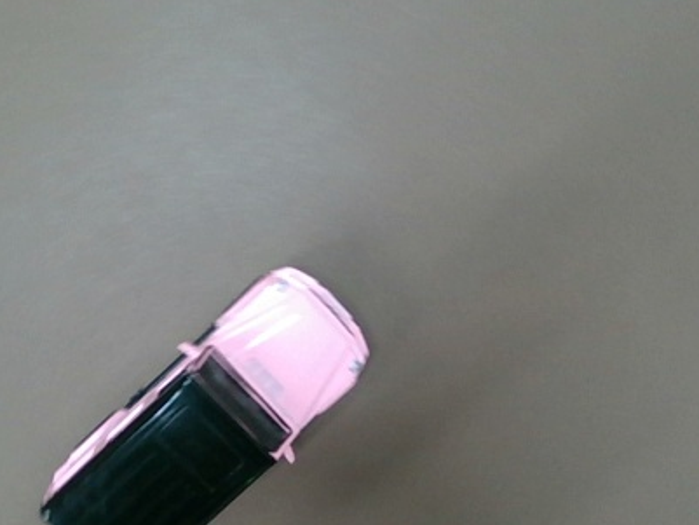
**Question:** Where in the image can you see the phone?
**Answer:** I don't see the phone anywhere in the frame.

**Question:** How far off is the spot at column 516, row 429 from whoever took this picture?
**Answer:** 11 inches

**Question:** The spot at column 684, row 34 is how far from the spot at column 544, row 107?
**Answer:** 2 inches

